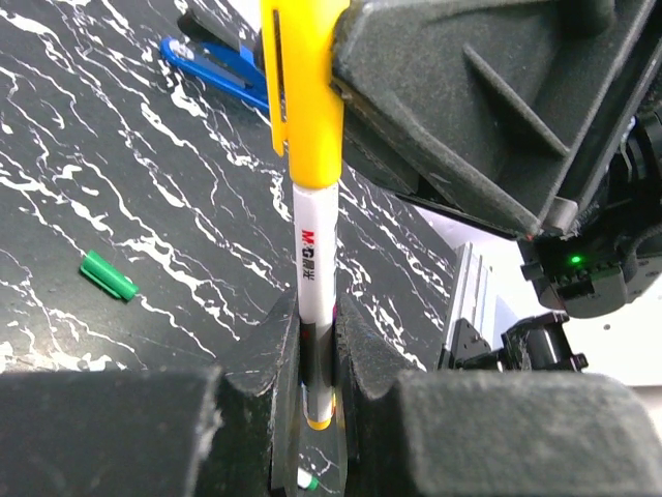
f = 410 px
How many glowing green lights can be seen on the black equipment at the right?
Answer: One
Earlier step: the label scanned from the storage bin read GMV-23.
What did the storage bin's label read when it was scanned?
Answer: The storage bin's label read GMV-23.
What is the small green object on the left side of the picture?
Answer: A green pen cap
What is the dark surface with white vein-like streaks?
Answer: It is a tabletop with a black marble pattern.
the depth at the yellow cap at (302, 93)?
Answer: It's about 7.0 centimetres away.
